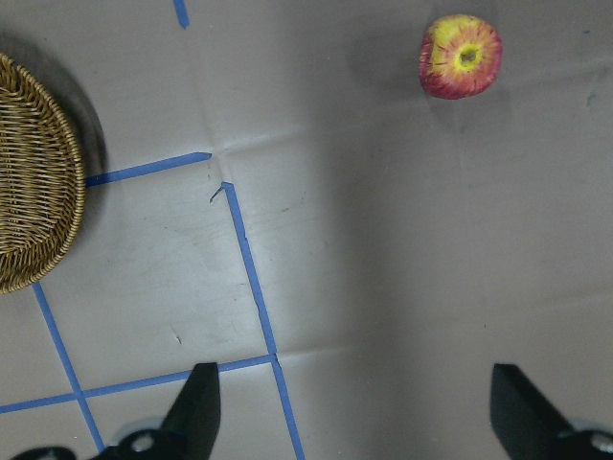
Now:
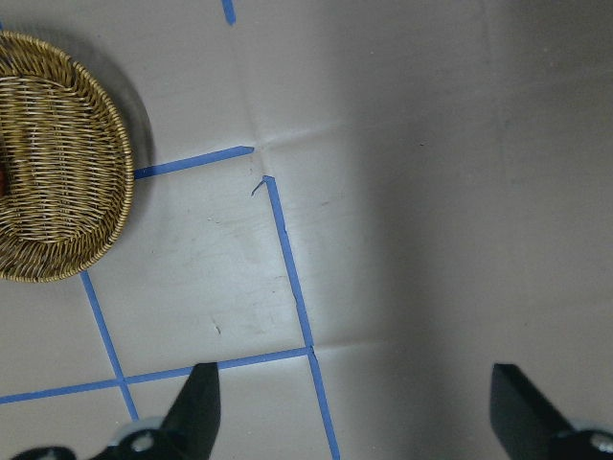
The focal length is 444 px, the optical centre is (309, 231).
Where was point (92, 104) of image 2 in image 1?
[39, 110]
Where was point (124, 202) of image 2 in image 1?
[76, 211]
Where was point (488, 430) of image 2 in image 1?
[451, 430]
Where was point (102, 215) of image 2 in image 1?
[54, 224]
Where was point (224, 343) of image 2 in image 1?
[186, 353]
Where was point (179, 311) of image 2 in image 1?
[138, 322]
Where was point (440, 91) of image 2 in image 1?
[397, 97]
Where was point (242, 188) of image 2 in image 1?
[200, 195]
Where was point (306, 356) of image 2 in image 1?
[269, 364]
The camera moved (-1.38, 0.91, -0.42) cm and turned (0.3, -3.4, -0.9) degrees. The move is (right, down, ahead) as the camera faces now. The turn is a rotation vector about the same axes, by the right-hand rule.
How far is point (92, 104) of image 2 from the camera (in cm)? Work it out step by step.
Match in image 1: (39, 110)
Lens distortion: small
With the camera's turn undone = (39, 110) rotated by (-0.3, 3.4, 0.9) degrees = (76, 113)
Parallax in x = 76 - 92 = -16 px
Pixels from centre = 76 - 309 = -233 px
Depth = (focal length * move right - pixels from centre * move ahead) / parallax = (444 * (-1.38) - (-233) * (-0.42)) / (-16) = (-612.72 - 97.86) / (-16) = -710.58 / (-16) = 44.4 cm
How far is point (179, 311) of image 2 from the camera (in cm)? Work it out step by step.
Match in image 1: (138, 322)
Lens distortion: small
With the camera's turn undone = (138, 322) rotated by (-0.3, 3.4, 0.9) degrees = (166, 320)
Parallax in x = 166 - 179 = -13 px
Pixels from centre = 166 - 309 = -143 px
Depth = (focal length * move right - pixels from centre * move ahead) / parallax = (444 * (-1.38) - (-143) * (-0.42)) / (-13) = (-612.72 - 60.06) / (-13) = -672.78 / (-13) = 51.8 cm
